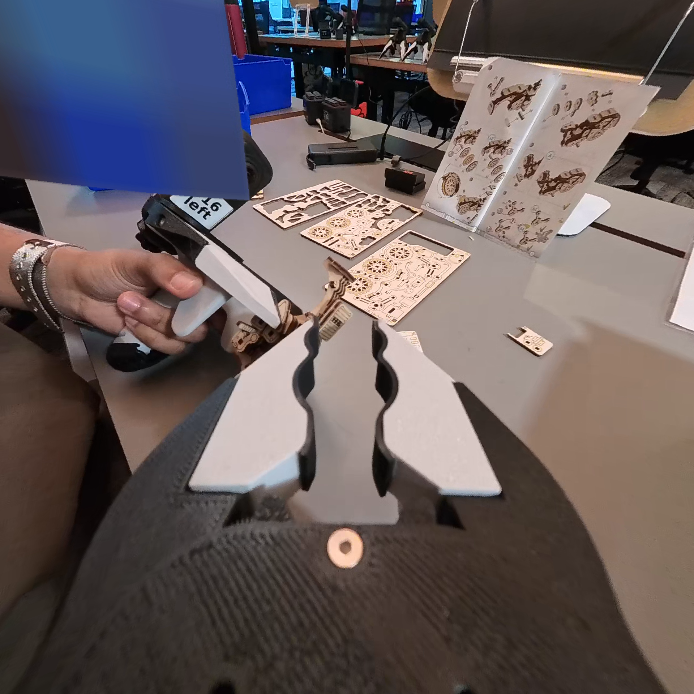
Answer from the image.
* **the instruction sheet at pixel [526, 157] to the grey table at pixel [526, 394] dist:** 28.4 centimetres
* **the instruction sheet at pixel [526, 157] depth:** 33.4 centimetres
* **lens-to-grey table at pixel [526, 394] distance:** 22.7 centimetres
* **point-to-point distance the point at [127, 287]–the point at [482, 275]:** 33.2 centimetres
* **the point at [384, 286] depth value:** 31.2 centimetres
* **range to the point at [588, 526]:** 16.9 centimetres
